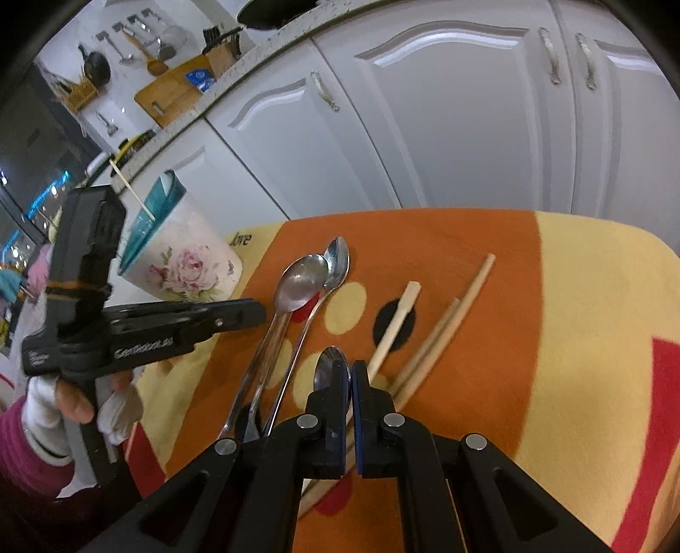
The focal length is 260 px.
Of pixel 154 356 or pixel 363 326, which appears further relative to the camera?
pixel 363 326

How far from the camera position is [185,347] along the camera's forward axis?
0.400 feet

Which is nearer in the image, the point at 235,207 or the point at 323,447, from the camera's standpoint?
the point at 323,447

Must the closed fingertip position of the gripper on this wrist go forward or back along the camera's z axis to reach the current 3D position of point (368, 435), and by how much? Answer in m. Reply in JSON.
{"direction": "back", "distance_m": 0.053}

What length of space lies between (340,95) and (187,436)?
2.030 feet

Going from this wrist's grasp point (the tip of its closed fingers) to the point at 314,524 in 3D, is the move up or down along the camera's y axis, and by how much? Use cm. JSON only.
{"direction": "down", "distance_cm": 9.1}

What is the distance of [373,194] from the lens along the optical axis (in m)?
0.67

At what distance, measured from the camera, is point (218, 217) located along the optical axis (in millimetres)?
710

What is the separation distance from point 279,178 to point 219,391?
2.387 ft

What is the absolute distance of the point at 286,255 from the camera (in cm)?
25.8

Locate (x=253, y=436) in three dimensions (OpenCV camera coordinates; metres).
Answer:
(-0.062, 0.094, 0.158)

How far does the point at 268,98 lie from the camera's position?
0.47 metres

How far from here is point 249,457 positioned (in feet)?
0.22

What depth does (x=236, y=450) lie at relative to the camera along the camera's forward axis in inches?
2.55

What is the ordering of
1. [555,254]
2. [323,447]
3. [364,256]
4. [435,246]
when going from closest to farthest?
[323,447], [555,254], [435,246], [364,256]

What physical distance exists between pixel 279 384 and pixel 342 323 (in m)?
0.06

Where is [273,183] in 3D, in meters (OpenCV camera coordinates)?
(-0.228, -0.391, 0.783)

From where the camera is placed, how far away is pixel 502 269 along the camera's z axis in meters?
0.14

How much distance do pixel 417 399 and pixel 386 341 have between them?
0.128 feet

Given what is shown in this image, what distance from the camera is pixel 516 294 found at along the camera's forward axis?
0.13 meters

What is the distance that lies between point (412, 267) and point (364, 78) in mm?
451

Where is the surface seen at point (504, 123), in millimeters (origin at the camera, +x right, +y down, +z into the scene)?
(298, -329, 328)

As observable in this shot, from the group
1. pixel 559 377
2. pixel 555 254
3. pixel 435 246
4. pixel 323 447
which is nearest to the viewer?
pixel 323 447

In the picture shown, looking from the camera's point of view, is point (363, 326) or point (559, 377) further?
point (363, 326)

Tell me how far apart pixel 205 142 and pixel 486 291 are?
83.1 cm

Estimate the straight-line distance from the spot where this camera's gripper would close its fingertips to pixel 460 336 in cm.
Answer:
6.7

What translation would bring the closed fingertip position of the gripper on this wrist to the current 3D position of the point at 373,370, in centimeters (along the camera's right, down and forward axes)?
(1.7, 0.3, 1.6)
